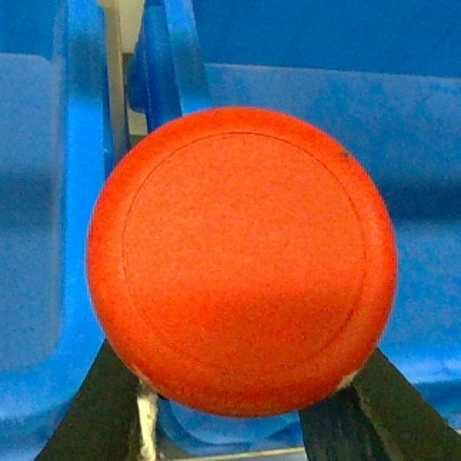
Query: how wide the smooth round red-capped button at (243, 259) is? In cm, please. Digits only.
Result: 4
Query: Work out how far the smooth round red-capped button at (243, 259) is from the camera's viewpoint. In cm, please. Digits only.
Result: 7
